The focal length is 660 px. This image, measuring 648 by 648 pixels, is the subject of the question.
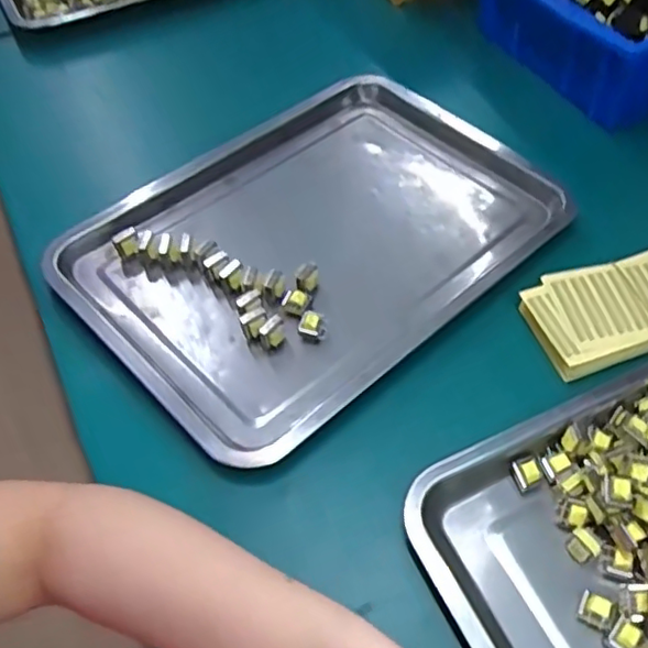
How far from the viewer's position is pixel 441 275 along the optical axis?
54.4 cm

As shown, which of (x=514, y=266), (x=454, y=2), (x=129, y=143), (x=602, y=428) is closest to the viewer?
(x=602, y=428)

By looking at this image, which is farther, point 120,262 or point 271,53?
point 271,53

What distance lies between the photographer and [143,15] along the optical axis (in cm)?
78.7

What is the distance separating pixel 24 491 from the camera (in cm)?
35.9

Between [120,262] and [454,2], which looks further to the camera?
[454,2]

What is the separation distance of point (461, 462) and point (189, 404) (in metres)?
0.19

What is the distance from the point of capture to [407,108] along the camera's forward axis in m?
0.68

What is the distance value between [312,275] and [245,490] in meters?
0.18

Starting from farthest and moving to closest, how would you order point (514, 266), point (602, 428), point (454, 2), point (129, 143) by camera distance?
point (129, 143) > point (454, 2) > point (514, 266) > point (602, 428)

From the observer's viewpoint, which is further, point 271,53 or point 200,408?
point 271,53

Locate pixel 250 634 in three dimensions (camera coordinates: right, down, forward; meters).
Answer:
(-0.032, 0.138, 0.282)

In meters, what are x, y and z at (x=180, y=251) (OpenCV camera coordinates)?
(-0.112, -0.055, 0.546)

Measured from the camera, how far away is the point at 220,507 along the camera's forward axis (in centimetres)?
43.7

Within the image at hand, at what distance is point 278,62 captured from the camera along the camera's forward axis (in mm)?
887

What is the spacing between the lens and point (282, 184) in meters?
0.62

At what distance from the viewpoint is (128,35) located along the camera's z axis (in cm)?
79.0

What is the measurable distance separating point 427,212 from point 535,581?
1.079 feet

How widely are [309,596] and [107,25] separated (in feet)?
2.27

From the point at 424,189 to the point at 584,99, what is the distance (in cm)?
18.2

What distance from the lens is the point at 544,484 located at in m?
0.42

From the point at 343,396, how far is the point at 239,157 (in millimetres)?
283

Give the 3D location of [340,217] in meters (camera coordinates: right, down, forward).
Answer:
(0.017, -0.093, 0.608)
